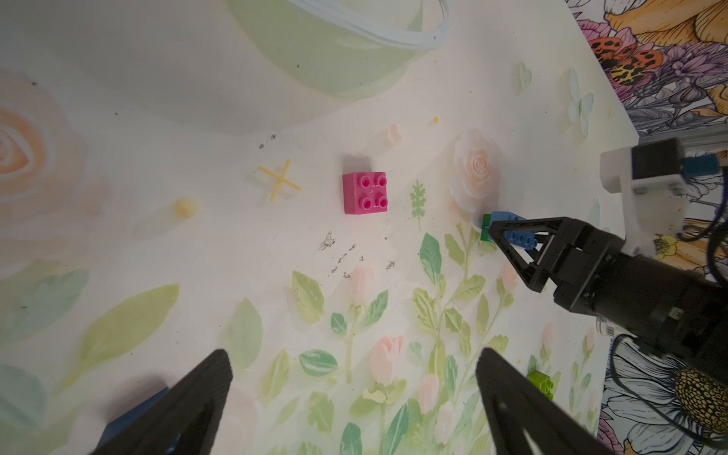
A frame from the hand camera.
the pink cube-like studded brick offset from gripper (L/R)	Right: 0.7cm
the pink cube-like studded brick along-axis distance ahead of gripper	12.9cm
